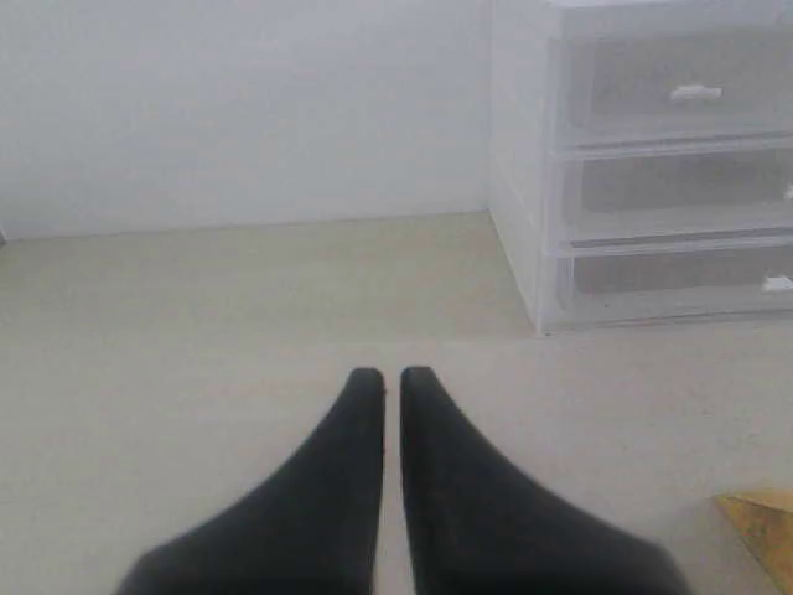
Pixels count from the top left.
**Question:** Tell me the sideways distance I'd have to cover to line up with the sponge at (762, 527). Give it in cm. A rough figure will do. Count right as positive.
**Answer:** +18

**Question:** How far should I advance the hand so its fingertips are level with the sponge at (762, 527) (cm)? A rough figure will do.
**Answer:** 14

